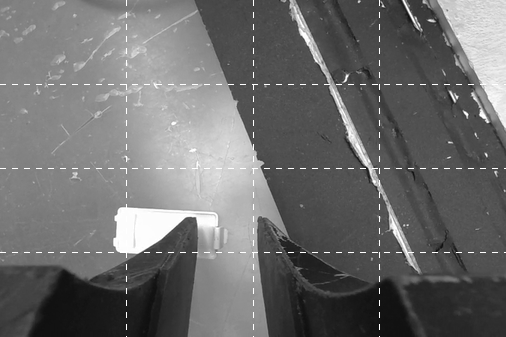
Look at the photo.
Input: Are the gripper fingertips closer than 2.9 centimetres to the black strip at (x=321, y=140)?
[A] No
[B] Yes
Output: [A]
